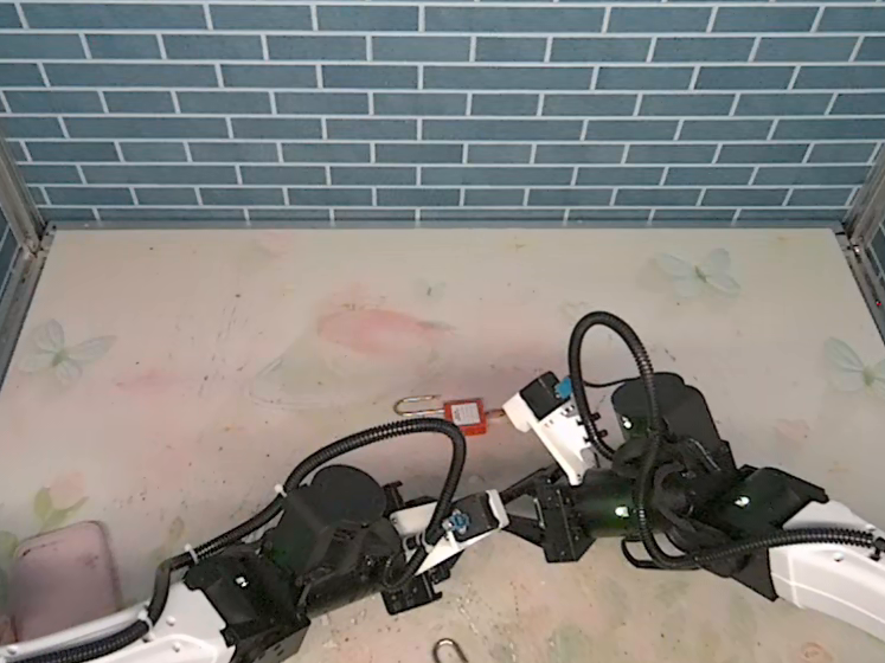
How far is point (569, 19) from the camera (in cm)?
102.3
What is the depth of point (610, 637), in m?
0.874
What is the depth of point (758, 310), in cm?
115.7
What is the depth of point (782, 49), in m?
1.061
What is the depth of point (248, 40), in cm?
104.5
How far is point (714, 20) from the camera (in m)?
1.027
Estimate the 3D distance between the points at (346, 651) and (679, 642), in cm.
33.2
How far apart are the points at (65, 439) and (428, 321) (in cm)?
46.5
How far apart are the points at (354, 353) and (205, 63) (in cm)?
40.1
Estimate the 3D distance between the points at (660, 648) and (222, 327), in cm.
63.8
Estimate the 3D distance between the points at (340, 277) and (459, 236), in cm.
18.3
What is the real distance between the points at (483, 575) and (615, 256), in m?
0.528
